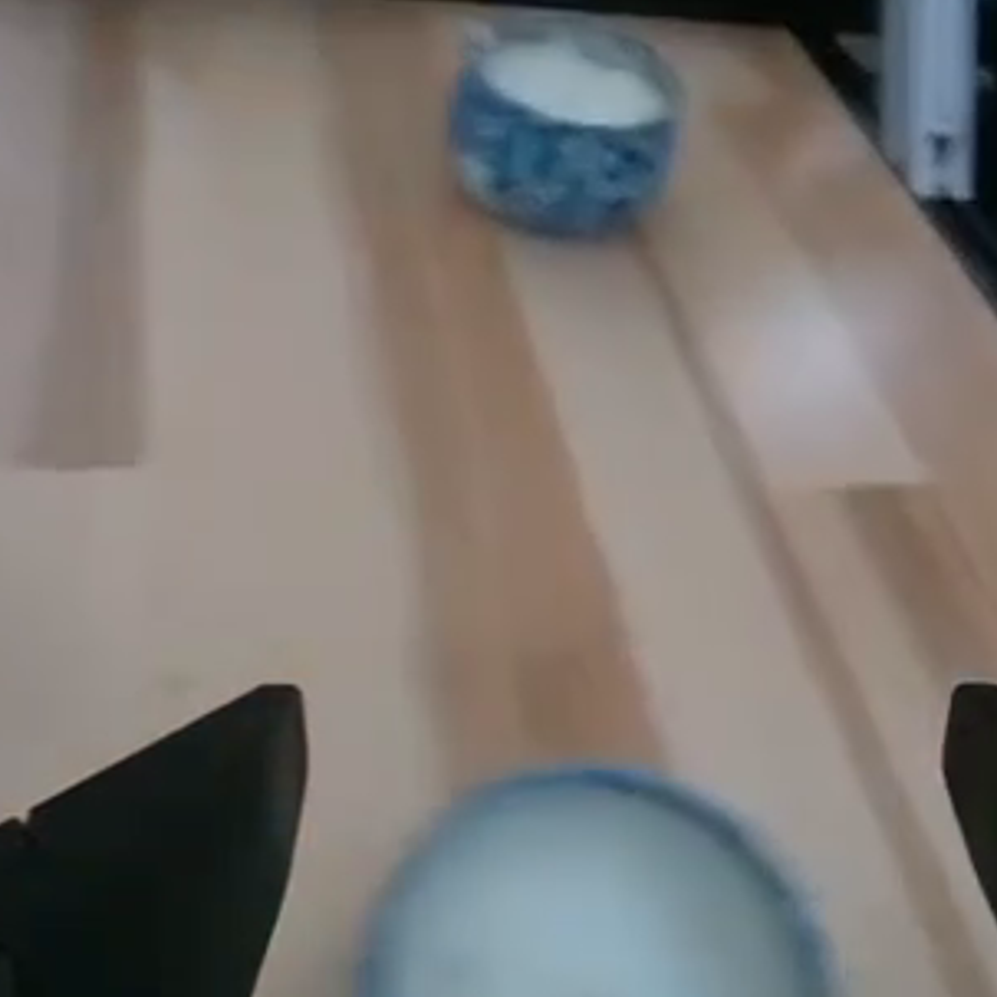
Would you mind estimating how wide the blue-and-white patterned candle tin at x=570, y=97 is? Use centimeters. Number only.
6.3

